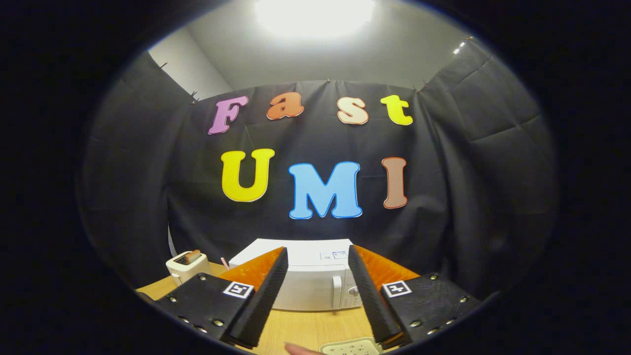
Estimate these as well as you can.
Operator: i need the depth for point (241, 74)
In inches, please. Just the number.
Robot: 58.5
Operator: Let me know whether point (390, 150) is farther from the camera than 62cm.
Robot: Yes.
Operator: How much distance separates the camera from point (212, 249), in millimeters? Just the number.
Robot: 692
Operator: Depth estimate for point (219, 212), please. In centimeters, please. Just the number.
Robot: 72.2
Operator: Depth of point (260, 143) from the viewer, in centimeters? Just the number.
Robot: 79.9
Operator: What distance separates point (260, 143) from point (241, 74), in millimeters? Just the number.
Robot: 1775
